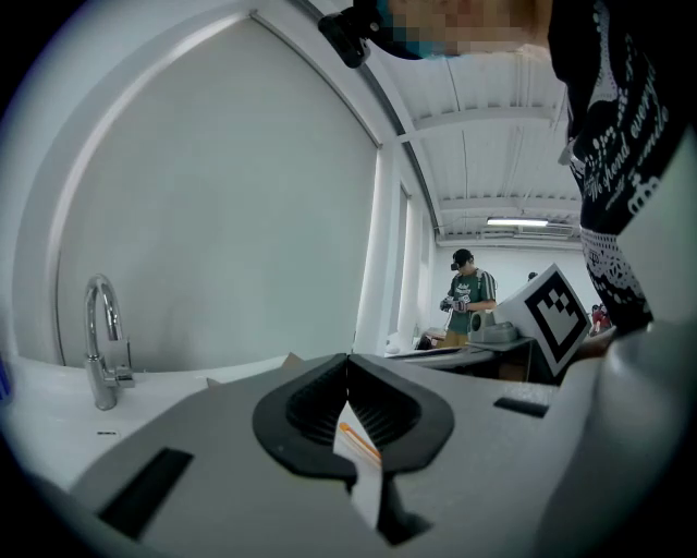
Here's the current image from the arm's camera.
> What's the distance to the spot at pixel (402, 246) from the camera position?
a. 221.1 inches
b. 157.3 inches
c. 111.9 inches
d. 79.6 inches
d
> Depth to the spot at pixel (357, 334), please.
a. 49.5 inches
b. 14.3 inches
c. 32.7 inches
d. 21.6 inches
a
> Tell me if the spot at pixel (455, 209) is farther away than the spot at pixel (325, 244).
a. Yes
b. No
a
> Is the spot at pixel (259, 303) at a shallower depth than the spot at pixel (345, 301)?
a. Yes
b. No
a
